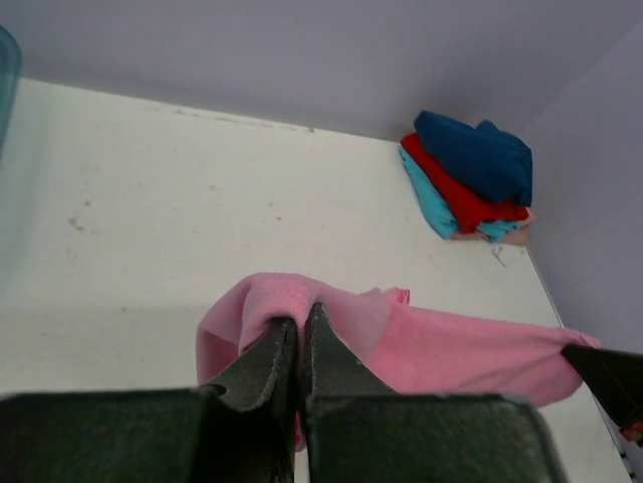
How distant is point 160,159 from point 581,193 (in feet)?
2.525

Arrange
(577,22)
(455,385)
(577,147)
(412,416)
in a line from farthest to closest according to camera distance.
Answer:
(577,147)
(577,22)
(455,385)
(412,416)

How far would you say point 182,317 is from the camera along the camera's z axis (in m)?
0.472

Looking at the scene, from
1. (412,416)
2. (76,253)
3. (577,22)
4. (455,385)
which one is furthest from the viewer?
(577,22)

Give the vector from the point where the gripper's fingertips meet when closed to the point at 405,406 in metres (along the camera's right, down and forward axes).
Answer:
(0.015, -0.011, -0.115)

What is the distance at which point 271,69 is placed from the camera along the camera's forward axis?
2.056ft

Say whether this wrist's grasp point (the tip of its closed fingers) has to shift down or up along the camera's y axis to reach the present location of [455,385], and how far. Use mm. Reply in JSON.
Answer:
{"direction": "down", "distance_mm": 121}

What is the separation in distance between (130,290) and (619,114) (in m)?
0.859

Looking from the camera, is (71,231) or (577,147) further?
(577,147)

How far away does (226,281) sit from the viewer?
0.518m

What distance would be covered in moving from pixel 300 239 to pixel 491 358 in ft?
1.028

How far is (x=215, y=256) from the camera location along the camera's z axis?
1.735 ft

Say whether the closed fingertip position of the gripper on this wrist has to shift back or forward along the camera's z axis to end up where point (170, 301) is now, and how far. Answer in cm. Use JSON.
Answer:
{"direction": "forward", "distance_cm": 32.8}

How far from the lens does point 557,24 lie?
0.655 meters

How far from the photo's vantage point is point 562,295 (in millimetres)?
788

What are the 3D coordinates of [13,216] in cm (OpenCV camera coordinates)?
(-36.8, -3.3, 45.3)

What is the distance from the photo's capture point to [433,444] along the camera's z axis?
0.031m

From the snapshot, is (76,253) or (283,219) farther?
(283,219)

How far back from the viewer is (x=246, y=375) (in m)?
0.083

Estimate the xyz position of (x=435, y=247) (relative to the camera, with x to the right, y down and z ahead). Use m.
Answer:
(0.193, 0.004, 0.705)

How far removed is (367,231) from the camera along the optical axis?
657 mm

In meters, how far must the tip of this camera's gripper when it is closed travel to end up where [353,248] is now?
0.485

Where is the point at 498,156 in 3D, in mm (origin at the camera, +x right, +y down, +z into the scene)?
(284, -147, 648)

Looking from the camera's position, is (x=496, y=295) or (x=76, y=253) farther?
(x=496, y=295)

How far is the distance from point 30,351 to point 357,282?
40.7 centimetres

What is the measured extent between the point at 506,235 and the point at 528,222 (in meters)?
0.057

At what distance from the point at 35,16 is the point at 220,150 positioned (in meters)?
0.276
